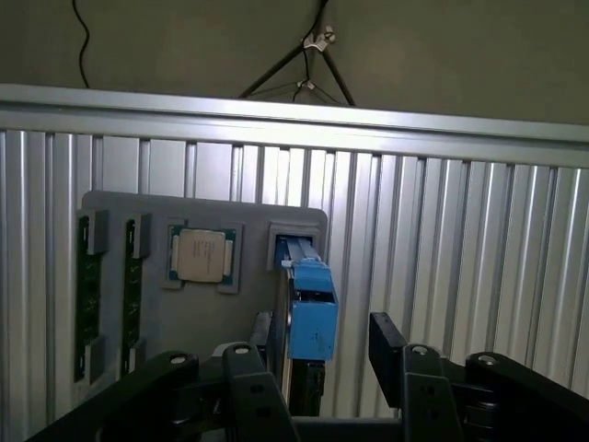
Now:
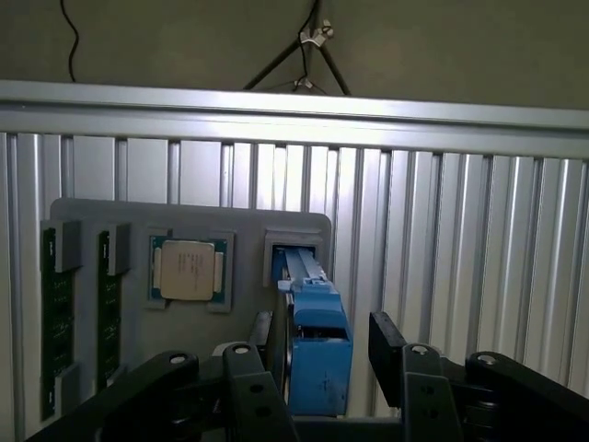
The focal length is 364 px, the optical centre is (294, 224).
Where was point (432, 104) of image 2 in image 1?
[418, 115]
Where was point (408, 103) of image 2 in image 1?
[397, 113]
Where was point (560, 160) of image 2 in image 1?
[530, 167]
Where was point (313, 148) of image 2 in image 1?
[313, 152]
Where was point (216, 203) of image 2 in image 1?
[227, 198]
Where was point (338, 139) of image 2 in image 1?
[335, 144]
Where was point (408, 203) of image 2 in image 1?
[395, 201]
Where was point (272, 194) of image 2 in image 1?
[276, 191]
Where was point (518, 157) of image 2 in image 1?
[494, 163]
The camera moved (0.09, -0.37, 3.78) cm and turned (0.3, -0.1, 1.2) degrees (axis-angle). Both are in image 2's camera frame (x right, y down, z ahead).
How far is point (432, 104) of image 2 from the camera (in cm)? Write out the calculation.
In image 1: (418, 115)
Lens distortion: small
Without the rotation = (418, 115) rotated by (-0.3, 0.1, -1.2) degrees = (416, 114)
Parallax in x = 416 - 432 = -16 px
Pixels from centre = 416 - 294 = 122 px
Depth = (focal length * move right - pixels from centre * move ahead) / parallax = (364 * 0.09 - 122 * 3.78) / (-16) = (32.76 - 461.16) / (-16) = -428.4 / (-16) = 26.8 cm
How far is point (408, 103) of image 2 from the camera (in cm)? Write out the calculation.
In image 1: (397, 113)
Lens distortion: small
Without the rotation = (397, 113) rotated by (-0.3, 0.1, -1.2) degrees = (395, 113)
Parallax in x = 395 - 408 = -13 px
Pixels from centre = 395 - 294 = 101 px
Depth = (focal length * move right - pixels from centre * move ahead) / parallax = (364 * 0.09 - 101 * 3.78) / (-13) = (32.76 - 381.78) / (-13) = -349.02 / (-13) = 26.8 cm
